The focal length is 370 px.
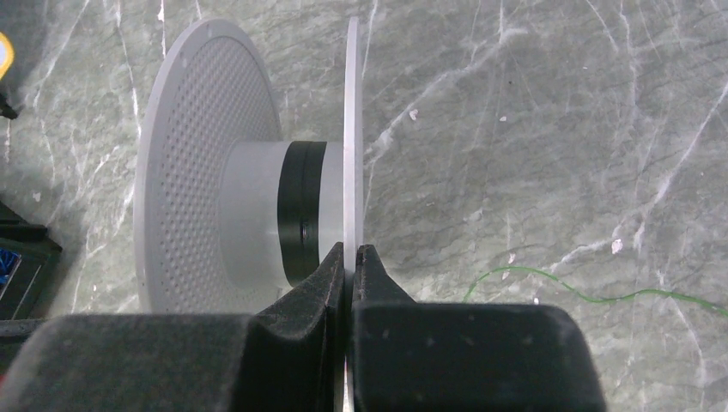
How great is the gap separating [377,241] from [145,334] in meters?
0.299

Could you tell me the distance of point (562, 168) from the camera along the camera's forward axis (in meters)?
0.301

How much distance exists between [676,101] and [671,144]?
0.112ft

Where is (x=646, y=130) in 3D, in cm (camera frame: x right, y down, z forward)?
(21.7, -5.8, 28.9)

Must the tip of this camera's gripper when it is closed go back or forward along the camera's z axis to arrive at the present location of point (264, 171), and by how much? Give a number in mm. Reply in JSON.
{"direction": "forward", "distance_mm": 21}

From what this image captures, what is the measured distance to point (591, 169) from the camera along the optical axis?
296 millimetres

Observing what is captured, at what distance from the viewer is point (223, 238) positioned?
0.531ft

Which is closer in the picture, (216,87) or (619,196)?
(216,87)

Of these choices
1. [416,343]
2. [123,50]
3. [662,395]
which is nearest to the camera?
[416,343]

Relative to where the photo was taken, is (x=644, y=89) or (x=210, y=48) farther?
(x=644, y=89)

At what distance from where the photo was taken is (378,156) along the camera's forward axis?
1.106 ft

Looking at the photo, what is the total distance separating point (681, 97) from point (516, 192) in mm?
143

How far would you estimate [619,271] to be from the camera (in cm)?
28.5

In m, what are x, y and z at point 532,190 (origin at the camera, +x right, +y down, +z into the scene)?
(0.133, -0.011, 0.305)

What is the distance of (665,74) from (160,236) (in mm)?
363

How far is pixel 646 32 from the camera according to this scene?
295 mm

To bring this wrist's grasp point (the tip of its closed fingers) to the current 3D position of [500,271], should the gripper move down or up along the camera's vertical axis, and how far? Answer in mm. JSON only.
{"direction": "down", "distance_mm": 37}

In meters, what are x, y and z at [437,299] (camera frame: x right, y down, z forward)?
(0.056, 0.080, 0.315)

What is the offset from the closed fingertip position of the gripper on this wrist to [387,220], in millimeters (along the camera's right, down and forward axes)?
(21, -5, 181)

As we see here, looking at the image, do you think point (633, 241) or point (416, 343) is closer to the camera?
point (416, 343)

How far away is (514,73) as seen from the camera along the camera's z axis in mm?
316

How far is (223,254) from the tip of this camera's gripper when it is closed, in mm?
61

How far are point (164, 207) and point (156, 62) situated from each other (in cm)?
36.3

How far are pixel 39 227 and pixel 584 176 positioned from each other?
0.547 m

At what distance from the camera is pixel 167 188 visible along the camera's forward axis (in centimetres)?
12.4

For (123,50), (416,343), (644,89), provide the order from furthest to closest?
(123,50)
(644,89)
(416,343)

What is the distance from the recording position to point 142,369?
0.031 meters
